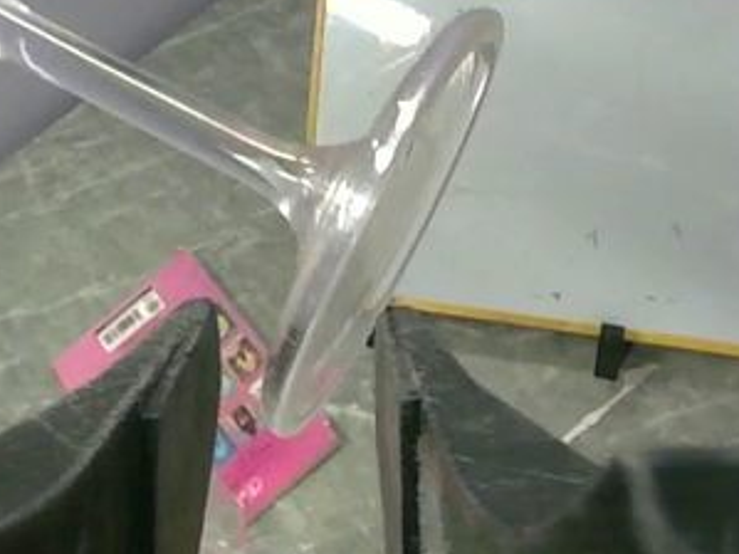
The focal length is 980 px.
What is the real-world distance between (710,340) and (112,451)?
0.496m

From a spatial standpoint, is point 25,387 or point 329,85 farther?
point 25,387

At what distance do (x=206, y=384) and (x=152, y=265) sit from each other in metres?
0.605

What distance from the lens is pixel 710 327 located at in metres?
0.537

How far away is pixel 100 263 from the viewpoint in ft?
2.420

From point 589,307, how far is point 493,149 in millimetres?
107

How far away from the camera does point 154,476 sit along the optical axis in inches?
3.67

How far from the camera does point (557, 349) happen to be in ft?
1.938

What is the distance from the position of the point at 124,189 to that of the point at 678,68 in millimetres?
437

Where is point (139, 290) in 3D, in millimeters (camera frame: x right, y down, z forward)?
(-168, 9, 708)

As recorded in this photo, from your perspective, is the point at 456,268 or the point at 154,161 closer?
the point at 456,268

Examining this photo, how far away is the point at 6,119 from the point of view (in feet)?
2.782

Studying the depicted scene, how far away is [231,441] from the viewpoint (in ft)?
2.037

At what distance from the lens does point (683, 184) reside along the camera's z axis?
536mm

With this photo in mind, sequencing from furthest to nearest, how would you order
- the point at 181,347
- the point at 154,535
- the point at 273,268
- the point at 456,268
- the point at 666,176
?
1. the point at 273,268
2. the point at 456,268
3. the point at 666,176
4. the point at 181,347
5. the point at 154,535

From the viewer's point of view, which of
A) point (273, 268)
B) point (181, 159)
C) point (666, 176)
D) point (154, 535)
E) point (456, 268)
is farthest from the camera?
point (181, 159)

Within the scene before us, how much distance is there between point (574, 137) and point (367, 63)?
0.138 meters

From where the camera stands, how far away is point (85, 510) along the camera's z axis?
7.4cm

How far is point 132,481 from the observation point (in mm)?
87

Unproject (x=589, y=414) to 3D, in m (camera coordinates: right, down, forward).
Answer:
(0.125, 0.077, 0.566)

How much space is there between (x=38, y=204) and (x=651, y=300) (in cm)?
49.9

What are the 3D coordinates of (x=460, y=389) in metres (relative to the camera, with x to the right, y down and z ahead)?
(0.010, 0.012, 0.107)
